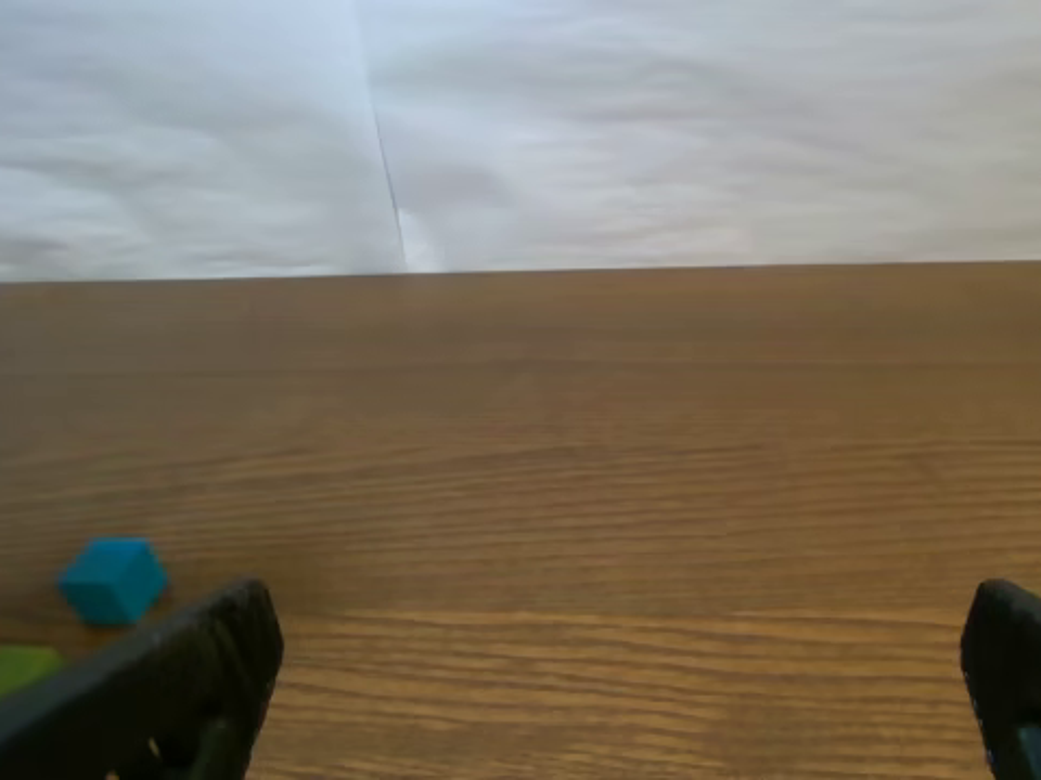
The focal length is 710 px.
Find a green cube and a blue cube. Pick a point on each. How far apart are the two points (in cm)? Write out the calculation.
Green cube: at (11, 664), depth ≈ 26.5 cm
Blue cube: at (113, 577), depth ≈ 30.9 cm
Offset across the image ≈ 2.3 cm
Depth offset = 30.9 − 26.5 = 4.4 cm
Straight-line distance = √(offset across the image² + depth offset²) = √(2.3² + 4.4²) = 5.0 cm
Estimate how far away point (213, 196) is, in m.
0.62
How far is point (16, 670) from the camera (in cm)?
26.2
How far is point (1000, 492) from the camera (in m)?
0.37
